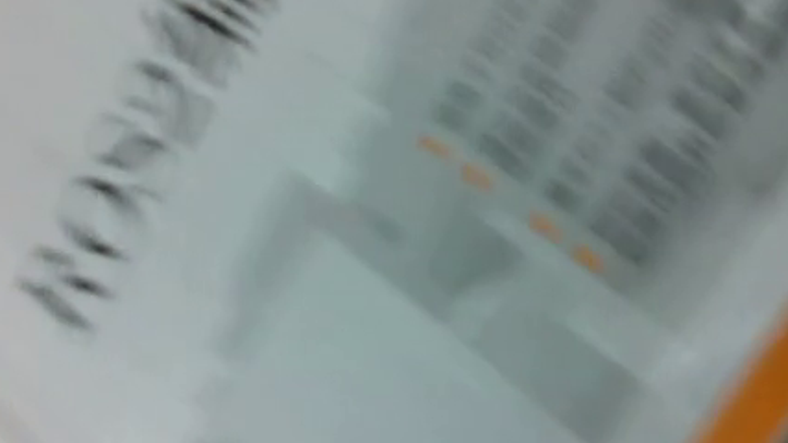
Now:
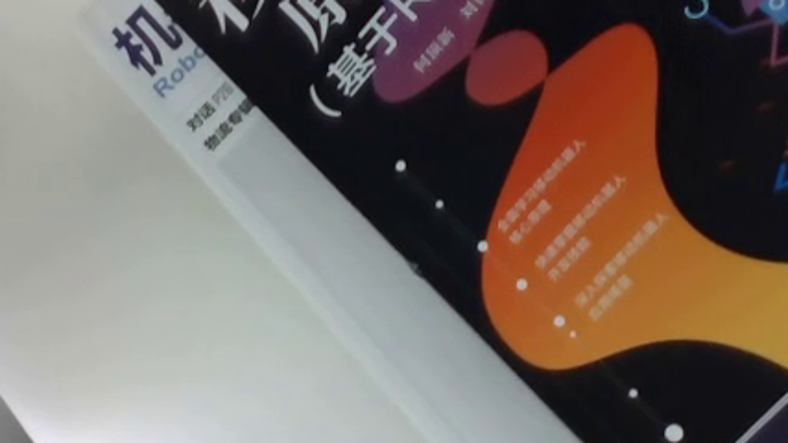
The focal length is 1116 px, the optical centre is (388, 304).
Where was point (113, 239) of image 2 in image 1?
out of view
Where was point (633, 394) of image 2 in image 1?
out of view
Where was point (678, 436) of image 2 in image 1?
out of view
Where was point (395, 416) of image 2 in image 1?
out of view
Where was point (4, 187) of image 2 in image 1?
out of view
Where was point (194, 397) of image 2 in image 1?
out of view
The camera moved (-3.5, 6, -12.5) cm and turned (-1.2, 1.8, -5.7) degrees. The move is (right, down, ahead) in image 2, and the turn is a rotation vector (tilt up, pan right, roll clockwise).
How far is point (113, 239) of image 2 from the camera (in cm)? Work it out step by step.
In image 1: out of view, so can't triangulate
Depth ≈ 43.1 cm
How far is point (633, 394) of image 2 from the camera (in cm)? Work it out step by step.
In image 1: out of view, so can't triangulate
Depth ≈ 30.8 cm
